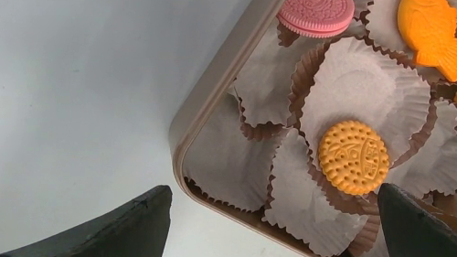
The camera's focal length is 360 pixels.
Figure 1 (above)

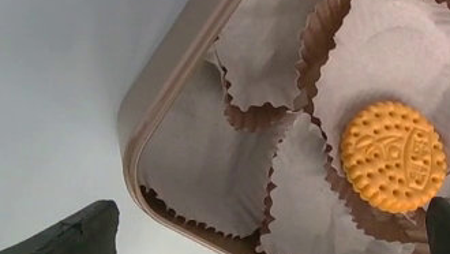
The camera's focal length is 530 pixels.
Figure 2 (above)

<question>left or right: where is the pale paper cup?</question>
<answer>right</answer>
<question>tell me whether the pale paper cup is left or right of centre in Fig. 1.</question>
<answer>right</answer>
